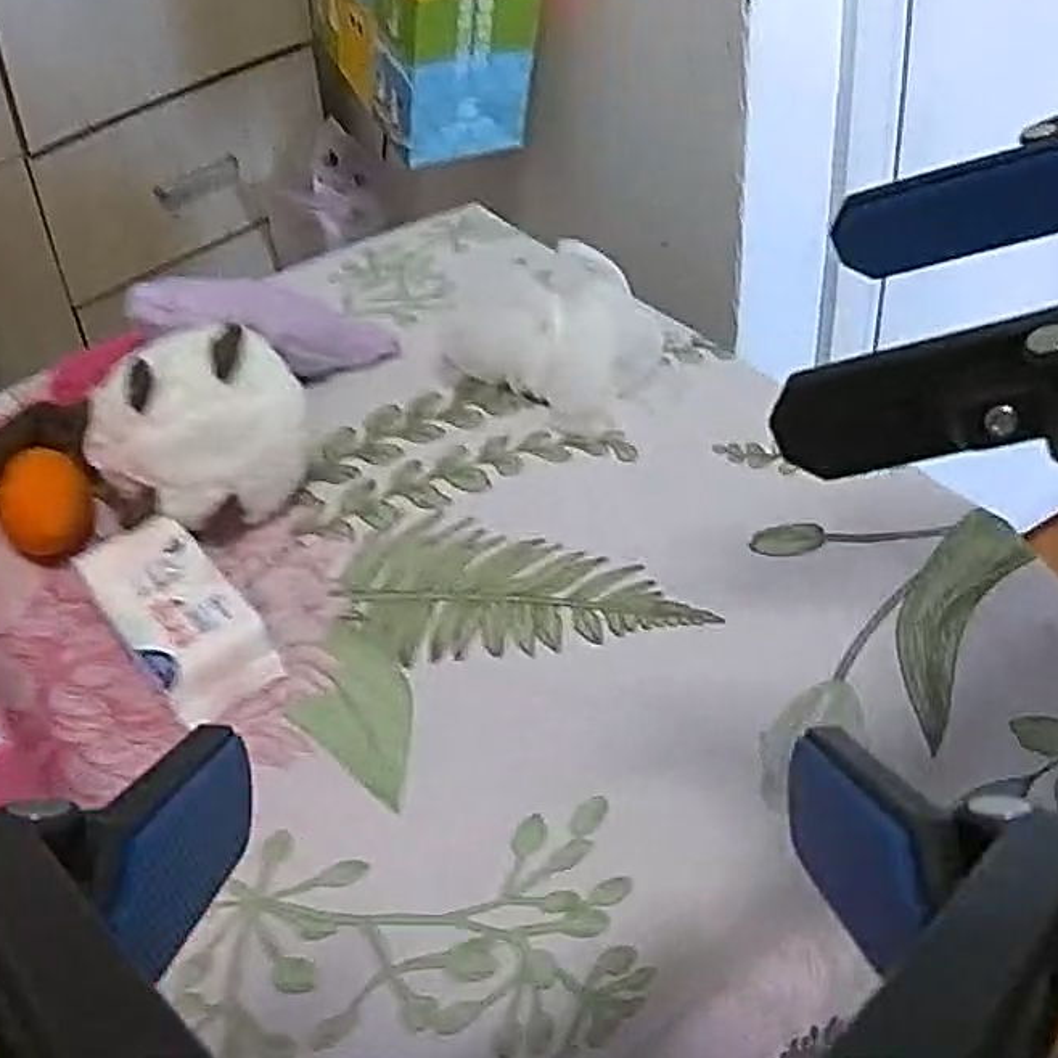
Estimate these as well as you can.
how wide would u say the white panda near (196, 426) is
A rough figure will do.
Close to 8 cm.

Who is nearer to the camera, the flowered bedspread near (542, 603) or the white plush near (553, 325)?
The closer one is the flowered bedspread.

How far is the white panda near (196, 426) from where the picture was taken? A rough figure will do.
Looks like 42 cm.

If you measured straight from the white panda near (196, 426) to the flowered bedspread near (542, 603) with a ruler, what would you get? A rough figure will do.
roughly 14 cm

